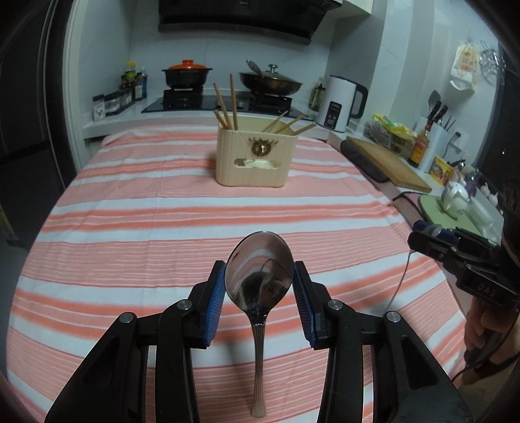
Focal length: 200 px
**Which image half, right or left, should the arm drop a lid in so it is on the other side from the part of the striped cloth at (141,226)?
1: left
2: right**
2

**Which half of the picture (right or left) would you mask so that the black pot at (177,78) disappears?
1: left
2: right**
1

